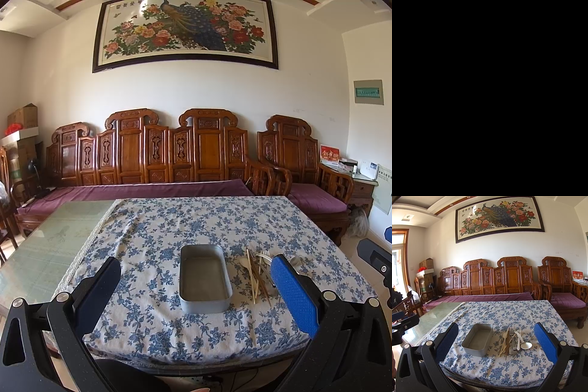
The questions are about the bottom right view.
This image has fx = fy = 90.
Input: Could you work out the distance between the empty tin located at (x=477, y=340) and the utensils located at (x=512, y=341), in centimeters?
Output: 19.9
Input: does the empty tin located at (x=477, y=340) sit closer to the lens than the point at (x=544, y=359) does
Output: No
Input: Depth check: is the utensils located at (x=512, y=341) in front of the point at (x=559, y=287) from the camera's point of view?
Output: Yes
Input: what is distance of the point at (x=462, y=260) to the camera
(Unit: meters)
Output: 1.825
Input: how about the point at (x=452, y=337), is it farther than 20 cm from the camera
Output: No
